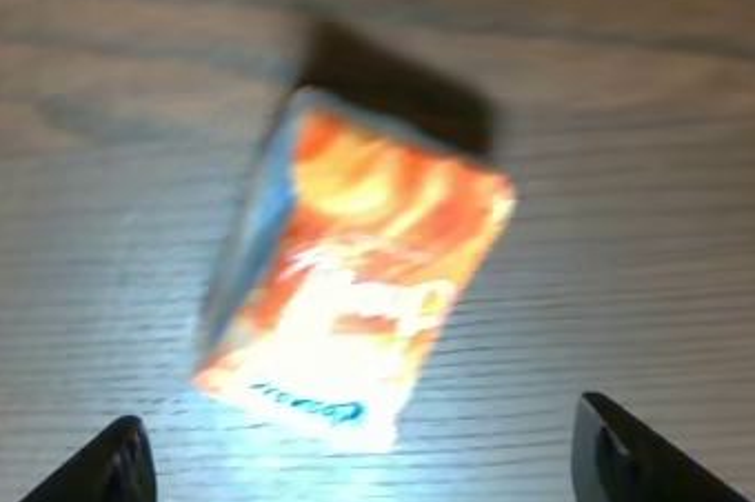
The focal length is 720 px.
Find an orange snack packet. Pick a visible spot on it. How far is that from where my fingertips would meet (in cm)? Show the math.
Where the fingertips would meet: pixel (342, 470), depth ~ 9.5 cm
Orange snack packet: pixel (378, 212), depth ~ 15.3 cm
Ahead = object depth - fingertip depth = 15.3 - 9.5 = 5.8 cm
Right of the fingertips ~ 0.7 cm
Down from the fingertips ~ -3.4 cm
Straight-line distance = sqrt(ahead**2 + right**2 + down**2) = sqrt(5.8**2 + 0.7**2 + (-3.4)**2) = 6.8 cm
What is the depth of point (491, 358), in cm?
19.8
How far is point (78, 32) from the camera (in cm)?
17.4
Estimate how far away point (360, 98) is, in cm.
17.8
